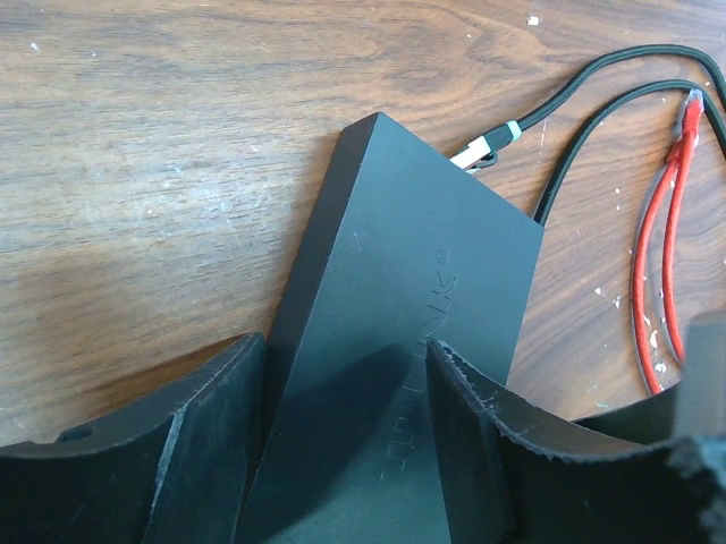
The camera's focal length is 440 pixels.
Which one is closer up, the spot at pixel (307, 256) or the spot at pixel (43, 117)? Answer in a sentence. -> Of the spot at pixel (43, 117) and the spot at pixel (307, 256), the one nearer the lens is the spot at pixel (43, 117).
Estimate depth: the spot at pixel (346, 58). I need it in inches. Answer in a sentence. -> The spot at pixel (346, 58) appears at a camera distance of 6.7 inches.
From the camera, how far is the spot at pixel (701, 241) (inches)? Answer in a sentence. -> By my estimate, the spot at pixel (701, 241) is 14.2 inches from the camera.
